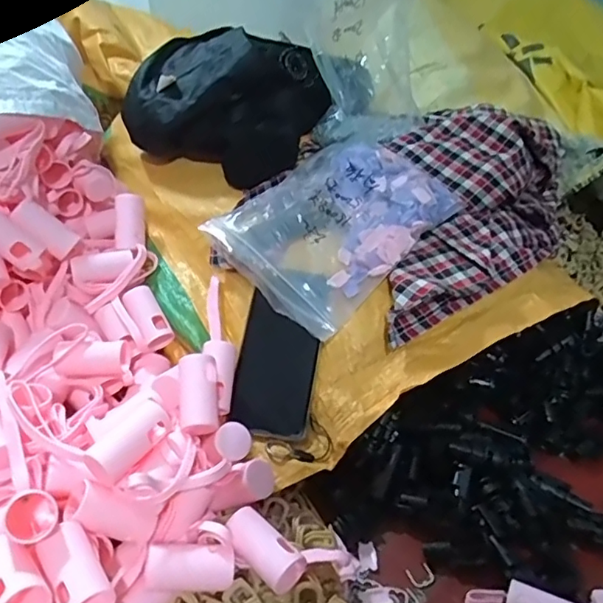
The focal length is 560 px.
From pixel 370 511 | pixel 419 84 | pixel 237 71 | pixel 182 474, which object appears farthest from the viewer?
pixel 419 84

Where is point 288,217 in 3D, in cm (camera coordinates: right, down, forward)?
(-1.2, -8.1, 53.3)

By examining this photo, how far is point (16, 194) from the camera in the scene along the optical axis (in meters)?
0.533

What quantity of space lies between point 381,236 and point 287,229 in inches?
3.86

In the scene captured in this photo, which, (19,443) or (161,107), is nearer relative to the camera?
(19,443)

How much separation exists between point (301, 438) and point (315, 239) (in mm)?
185

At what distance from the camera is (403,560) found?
1.498 feet

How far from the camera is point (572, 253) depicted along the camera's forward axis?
0.813 m

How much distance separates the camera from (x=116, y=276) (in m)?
0.571

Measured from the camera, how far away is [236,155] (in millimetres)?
601

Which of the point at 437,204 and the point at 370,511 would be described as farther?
the point at 437,204

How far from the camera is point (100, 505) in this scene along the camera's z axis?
404 millimetres

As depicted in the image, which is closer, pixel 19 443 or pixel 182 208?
pixel 19 443

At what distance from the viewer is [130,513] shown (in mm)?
414

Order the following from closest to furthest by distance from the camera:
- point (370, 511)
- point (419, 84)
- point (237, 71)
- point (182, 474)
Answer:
point (182, 474) → point (370, 511) → point (237, 71) → point (419, 84)

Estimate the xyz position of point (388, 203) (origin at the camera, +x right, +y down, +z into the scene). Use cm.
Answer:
(9.1, -10.3, 58.2)

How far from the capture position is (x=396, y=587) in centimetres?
43.9

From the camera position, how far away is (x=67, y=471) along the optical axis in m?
0.417

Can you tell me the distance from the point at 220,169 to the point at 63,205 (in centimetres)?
18.0

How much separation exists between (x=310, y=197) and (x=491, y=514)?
1.092 feet

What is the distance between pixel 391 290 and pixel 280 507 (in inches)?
8.91

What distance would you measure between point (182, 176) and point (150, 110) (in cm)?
8.4

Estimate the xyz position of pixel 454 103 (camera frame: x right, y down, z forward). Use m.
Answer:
(0.235, -0.304, 0.854)
